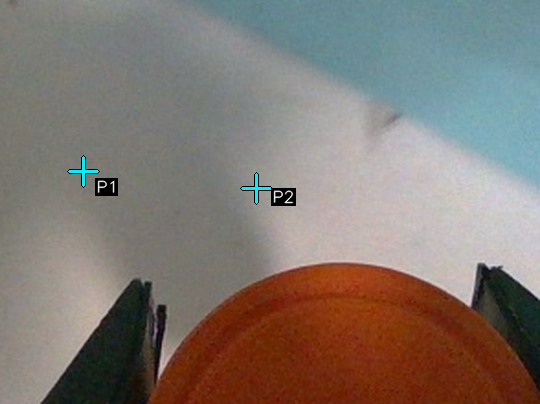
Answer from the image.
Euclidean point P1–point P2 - 5.5 cm.
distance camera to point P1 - 23.0 cm.
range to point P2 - 23.0 cm.
